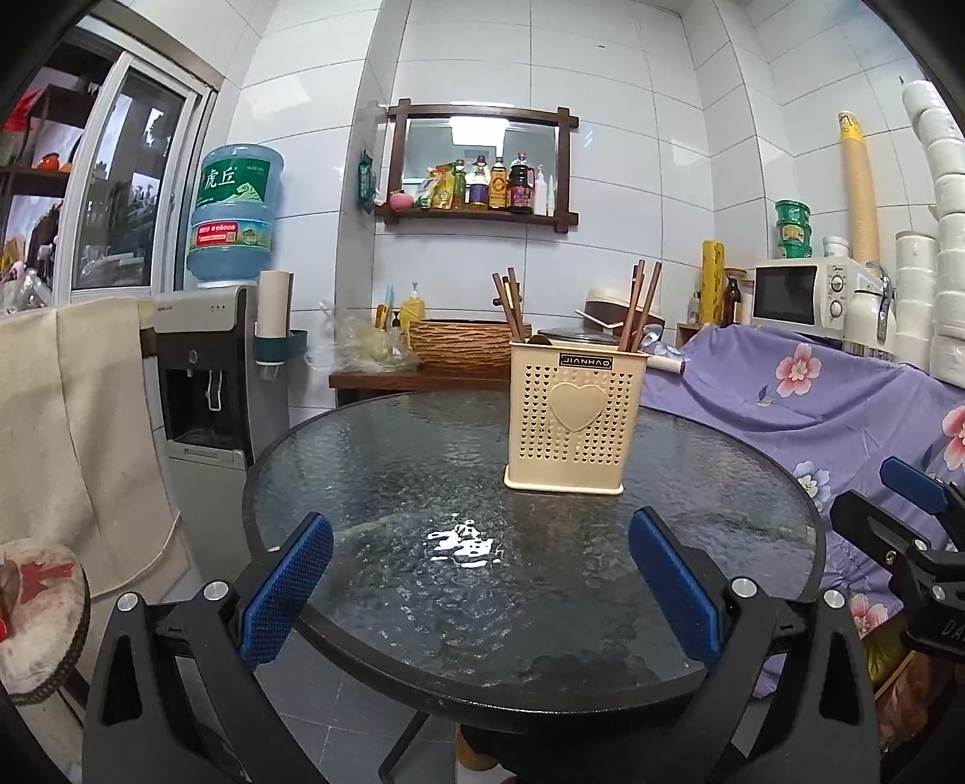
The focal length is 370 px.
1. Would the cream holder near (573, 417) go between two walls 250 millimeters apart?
Yes.
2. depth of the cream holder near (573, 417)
0.365 meters.
